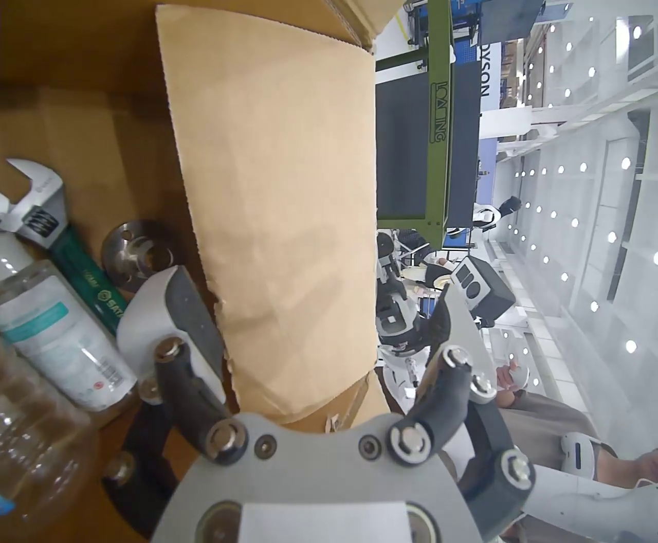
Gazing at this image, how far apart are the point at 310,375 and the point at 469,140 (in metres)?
1.249

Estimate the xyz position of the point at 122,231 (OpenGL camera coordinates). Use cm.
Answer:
(-12.8, 2.8, -15.3)

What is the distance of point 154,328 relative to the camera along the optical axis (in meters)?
0.079

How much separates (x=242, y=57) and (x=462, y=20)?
16.368 ft

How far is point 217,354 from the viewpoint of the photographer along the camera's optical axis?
9.9 centimetres

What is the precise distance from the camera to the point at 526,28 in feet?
9.315

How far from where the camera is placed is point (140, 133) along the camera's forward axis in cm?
15.3

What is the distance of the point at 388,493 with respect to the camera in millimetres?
48

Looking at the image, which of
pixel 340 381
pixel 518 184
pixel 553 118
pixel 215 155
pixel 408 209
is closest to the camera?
pixel 215 155

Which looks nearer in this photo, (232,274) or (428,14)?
(232,274)

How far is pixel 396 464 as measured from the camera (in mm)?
53

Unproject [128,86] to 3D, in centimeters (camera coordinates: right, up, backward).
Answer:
(-11.3, 11.1, -13.4)

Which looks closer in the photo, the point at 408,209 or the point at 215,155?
the point at 215,155

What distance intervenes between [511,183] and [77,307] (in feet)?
27.702

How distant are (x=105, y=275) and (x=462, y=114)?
1323mm

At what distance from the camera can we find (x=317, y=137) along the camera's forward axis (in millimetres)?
135

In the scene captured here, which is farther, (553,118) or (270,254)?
(553,118)

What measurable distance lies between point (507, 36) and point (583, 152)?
10.938ft

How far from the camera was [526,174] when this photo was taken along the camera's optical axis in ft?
20.010

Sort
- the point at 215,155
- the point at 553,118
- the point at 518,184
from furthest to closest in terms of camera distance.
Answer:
the point at 518,184
the point at 553,118
the point at 215,155

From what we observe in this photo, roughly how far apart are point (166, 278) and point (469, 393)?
11.4 centimetres

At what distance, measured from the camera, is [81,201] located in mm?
137

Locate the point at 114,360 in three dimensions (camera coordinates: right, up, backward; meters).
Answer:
(-0.129, -0.054, -0.147)
